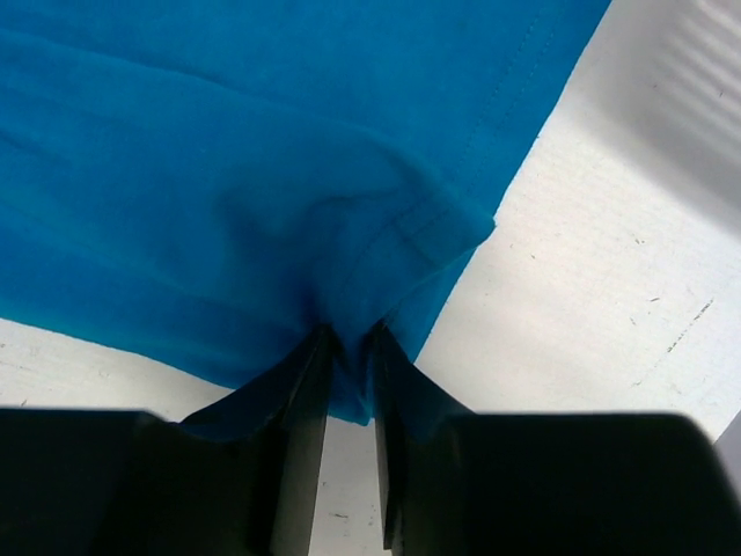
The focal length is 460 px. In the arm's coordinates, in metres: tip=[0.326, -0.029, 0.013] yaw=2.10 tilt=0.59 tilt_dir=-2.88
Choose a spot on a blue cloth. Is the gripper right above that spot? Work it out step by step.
Blue cloth: pixel (233, 174)
Going straight down, the gripper lands at: (351, 335)
Offset right in the image ≈ -0.033 m
Offset up in the image ≈ 0.052 m
Image right, in the arm's axes = (cos(yaw), sin(yaw)) = (cos(2.10), sin(2.10)) = (-0.505, 0.863)
Image up, in the arm's axes = (-sin(yaw), cos(yaw)) = (-0.863, -0.505)
Move = offset right × image right + offset up × image up = -0.033 × (-0.505, 0.863) + 0.052 × (-0.863, -0.505) = (-0.028, -0.055) m
Goal = tip + move = (0.326, -0.029) + (-0.028, -0.055) = (0.298, -0.084) m
Distance to move = √((-0.028)² + (-0.055)²) = 0.062 m
Lined up (within 0.02 m)? 0.062 ≥ 0.02, so no
